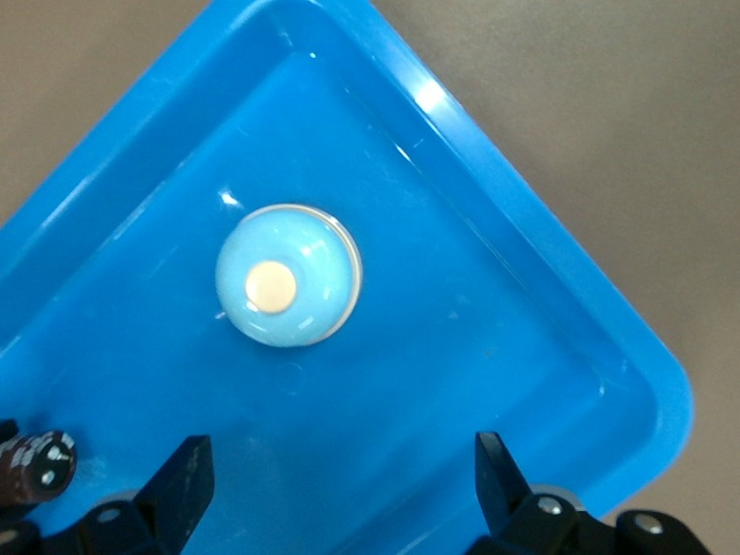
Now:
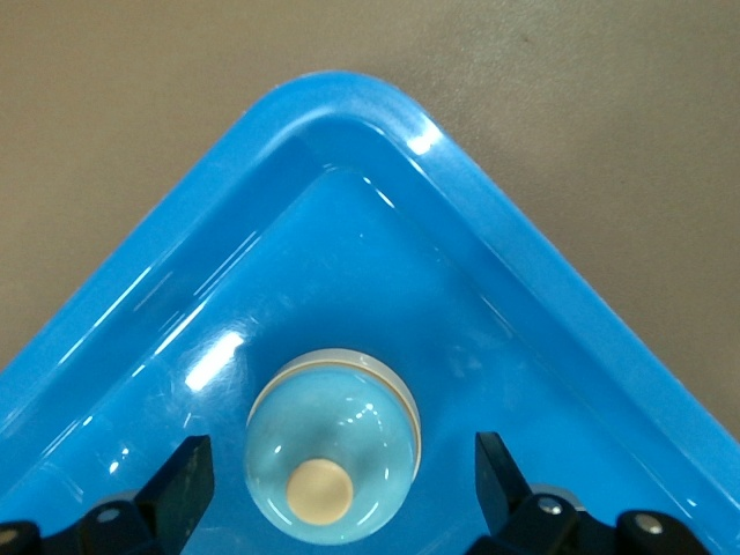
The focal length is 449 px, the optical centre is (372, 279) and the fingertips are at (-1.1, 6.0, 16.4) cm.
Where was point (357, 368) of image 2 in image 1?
[325, 220]
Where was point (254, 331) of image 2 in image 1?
[236, 186]
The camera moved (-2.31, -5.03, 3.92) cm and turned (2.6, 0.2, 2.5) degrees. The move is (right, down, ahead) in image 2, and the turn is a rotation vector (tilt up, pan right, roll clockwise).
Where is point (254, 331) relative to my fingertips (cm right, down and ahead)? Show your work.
Same point in image 1: (236, 186)
Lens distortion: small
Corrected for the turn = (236, 186) rotated by (-2.6, -0.2, -2.5) degrees = (232, 213)
Shift in y = 213 - 331 = -118 px
Pixels from centre = 213 - 279 = -66 px
Depth = (focal length * move down - pixels from centre * move ahead) / shift = (449 * (-5.03) - (-66) * 3.92) / (-118) = (-2258.47 - (-258.72)) / (-118) = -1999.75 / (-118) = 16.9 cm
Right of the camera = (x - centre x) * depth / focal length = (254 - 372) * 16.9 / 449 = -4.4 cm
Down from the camera = (y - centre y) * depth / focal length = (331 - 279) * 16.9 / 449 = 2.0 cm
Offset = (right, down, depth) - fingertips = (-4.4, 2.0, 16.9) - (-1.1, 6.0, 16.4) = (-3.3, -4.0, 0.5) cm
Between the fingers? no
